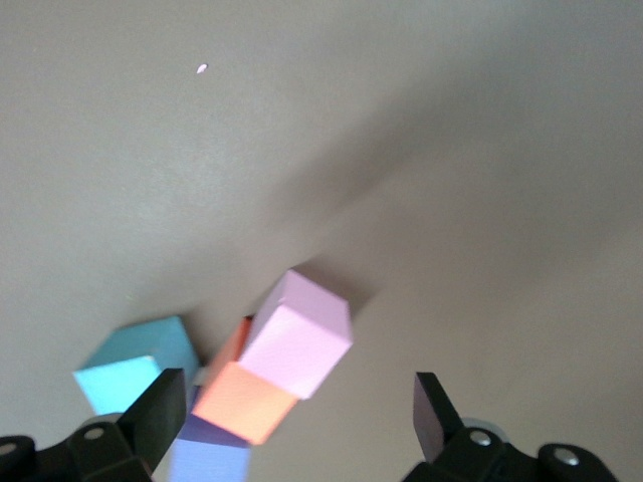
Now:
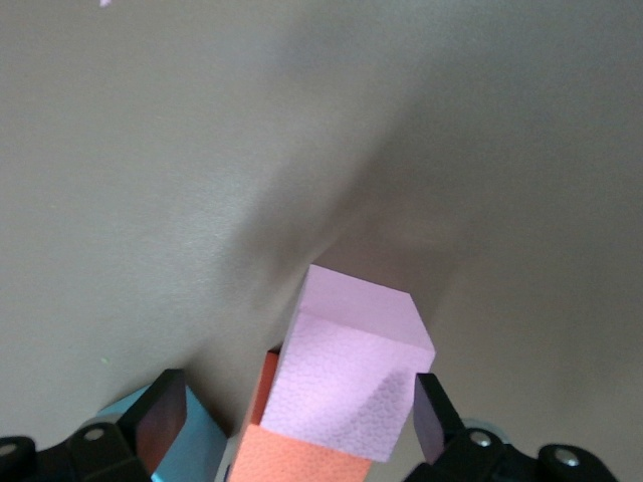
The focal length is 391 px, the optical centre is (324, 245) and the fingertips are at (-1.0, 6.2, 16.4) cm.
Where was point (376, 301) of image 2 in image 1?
[324, 304]
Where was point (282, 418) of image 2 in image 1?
[252, 363]
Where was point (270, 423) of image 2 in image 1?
[244, 363]
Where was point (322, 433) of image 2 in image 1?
[274, 377]
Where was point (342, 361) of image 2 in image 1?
[297, 337]
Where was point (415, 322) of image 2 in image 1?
[344, 322]
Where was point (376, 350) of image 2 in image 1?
[318, 335]
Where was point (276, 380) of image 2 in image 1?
[253, 340]
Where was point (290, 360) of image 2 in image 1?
[266, 332]
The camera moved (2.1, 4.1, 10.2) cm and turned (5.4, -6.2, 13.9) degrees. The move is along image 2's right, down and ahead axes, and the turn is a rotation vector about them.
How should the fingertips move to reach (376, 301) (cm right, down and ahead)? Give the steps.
Same point in image 1: (324, 304)
Lens distortion: small
Corrected for the turn = (324, 304) rotated by (-5.4, 6.2, -13.9) degrees = (386, 336)
Shift in y = 336 − 301 = 35 px
Pixels from centre = 336 − 245 = 91 px
Depth = (focal length × move down − pixels from centre × move ahead) / shift = (391 × 4.1 − 91 × 10.2) / 35 = (1603.1 − 928.2) / 35 = 674.9 / 35 = 19.3 cm
Right of the camera = (x − centre x) × depth / focal length = (376 − 324) × 19.3 / 391 = 2.6 cm
Down from the camera = (y − centre y) × depth / focal length = (301 − 245) × 19.3 / 391 = 2.8 cm
From the fingertips = (right, down, depth) − fingertips = (2.6, 2.8, 19.3) − (-1.0, 6.2, 16.4) = (3.6, -3.4, 2.9) cm
Between the fingers? no
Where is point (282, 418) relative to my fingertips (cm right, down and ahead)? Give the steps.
Same point in image 1: (252, 363)
Lens distortion: small
Corrected for the turn = (252, 363) rotated by (-5.4, 6.2, -13.9) degrees = (328, 412)
Shift in x = 328 − 282 = 46 px
Pixels from centre = 328 − 324 = 4 px
Depth = (focal length × move right − pixels from centre × move ahead) / shift = (391 × 2.1 − 4 × 10.2) / 46 = (821.1 − 40.8) / 46 = 780.3 / 46 = 17.0 cm
Right of the camera = (x − centre x) × depth / focal length = (282 − 324) × 17.0 / 391 = -1.8 cm
Down from the camera = (y − centre y) × depth / focal length = (418 − 245) × 17.0 / 391 = 7.5 cm
From the fingertips = (right, down, depth) − fingertips = (-1.8, 7.5, 17.0) − (-1.0, 6.2, 16.4) = (-0.8, 1.3, 0.6) cm
Between the fingers? maybe
